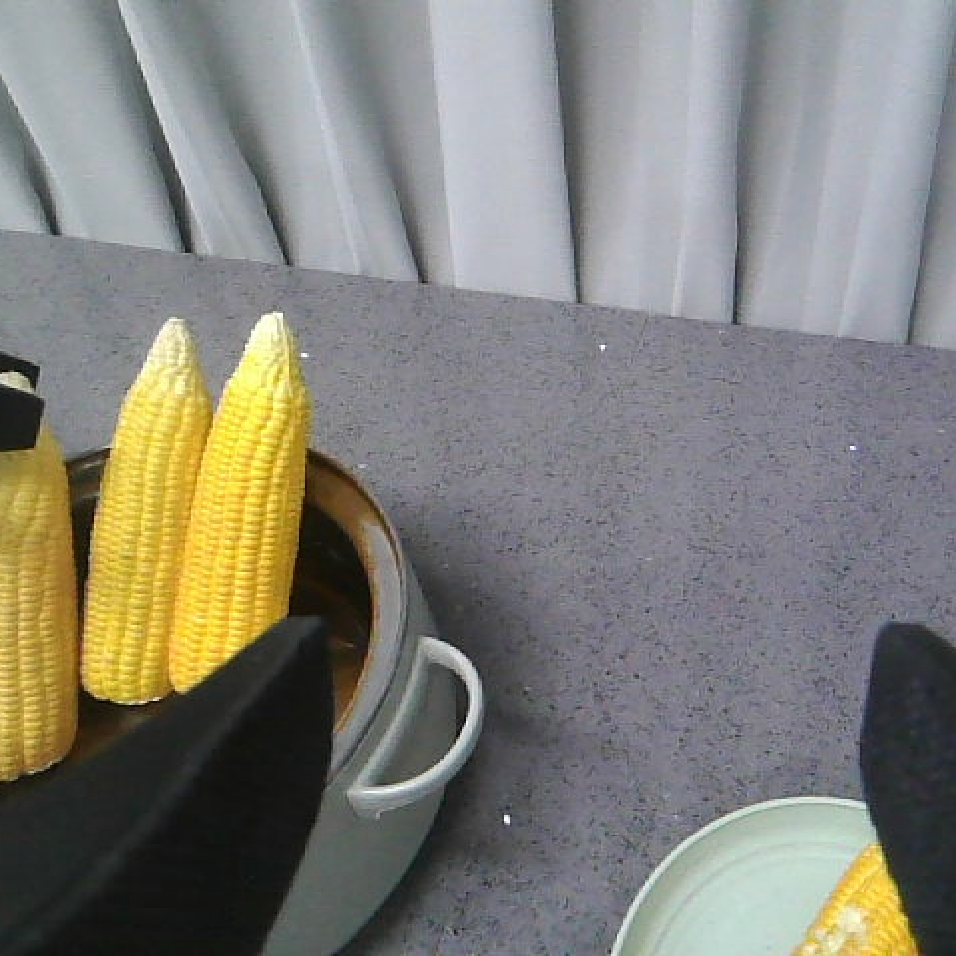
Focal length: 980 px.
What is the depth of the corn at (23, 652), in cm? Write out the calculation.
Physical size ~ 13.8 cm
Edges: (23, 451), (23, 773)
Size in pixels = 773 - 451 = 322 px
Distance from the camera = focal length * physical size / size in pixels = 980 * 13.8 / 322 = 42.0 cm
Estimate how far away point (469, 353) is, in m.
0.72
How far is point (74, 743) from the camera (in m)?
0.45
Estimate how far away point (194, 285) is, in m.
0.79
